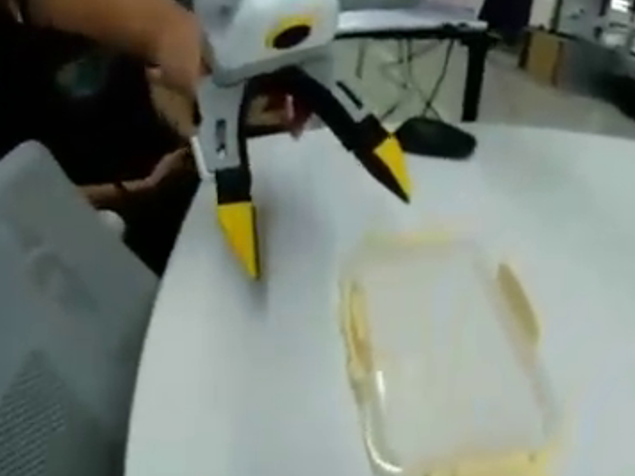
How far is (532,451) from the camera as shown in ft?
0.478

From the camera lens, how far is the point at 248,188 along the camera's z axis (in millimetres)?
235

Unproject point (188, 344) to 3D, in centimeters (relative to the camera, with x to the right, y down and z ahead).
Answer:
(-9.1, 6.7, 24.1)

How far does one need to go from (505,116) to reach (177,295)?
9.963ft

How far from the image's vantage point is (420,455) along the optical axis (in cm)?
15.9

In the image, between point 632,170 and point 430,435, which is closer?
point 430,435

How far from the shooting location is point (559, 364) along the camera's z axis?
0.608ft

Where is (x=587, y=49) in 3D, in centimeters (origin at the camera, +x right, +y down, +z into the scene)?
(302.1, -260.4, 340.6)

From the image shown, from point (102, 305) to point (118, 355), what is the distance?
0.040m

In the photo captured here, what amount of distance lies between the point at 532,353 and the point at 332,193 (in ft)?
0.781

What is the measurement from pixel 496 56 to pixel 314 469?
5797 millimetres

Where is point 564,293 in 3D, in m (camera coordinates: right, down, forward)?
(0.179, 0.035, 0.231)

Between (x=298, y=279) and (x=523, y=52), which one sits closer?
(x=298, y=279)

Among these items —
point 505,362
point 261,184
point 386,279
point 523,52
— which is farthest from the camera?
point 523,52

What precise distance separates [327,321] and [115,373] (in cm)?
16.2

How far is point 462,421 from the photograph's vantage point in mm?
169

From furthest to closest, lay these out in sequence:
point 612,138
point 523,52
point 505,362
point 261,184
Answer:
point 523,52
point 612,138
point 261,184
point 505,362

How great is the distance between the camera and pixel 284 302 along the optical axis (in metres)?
0.259

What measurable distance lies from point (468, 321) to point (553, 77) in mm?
4901

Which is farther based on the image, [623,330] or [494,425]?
[623,330]

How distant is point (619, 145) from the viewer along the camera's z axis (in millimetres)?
488

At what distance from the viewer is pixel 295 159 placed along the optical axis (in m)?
0.447

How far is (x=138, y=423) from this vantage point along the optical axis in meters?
0.196
